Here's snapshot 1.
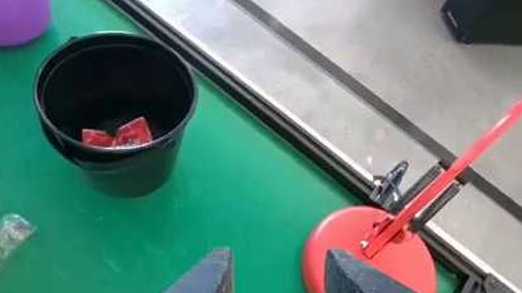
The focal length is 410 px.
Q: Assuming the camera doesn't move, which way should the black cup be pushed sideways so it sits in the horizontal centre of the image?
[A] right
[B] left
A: [A] right
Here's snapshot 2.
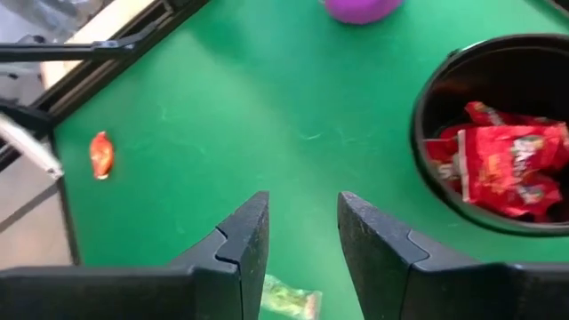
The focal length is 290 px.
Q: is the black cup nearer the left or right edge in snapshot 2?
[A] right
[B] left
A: [A] right
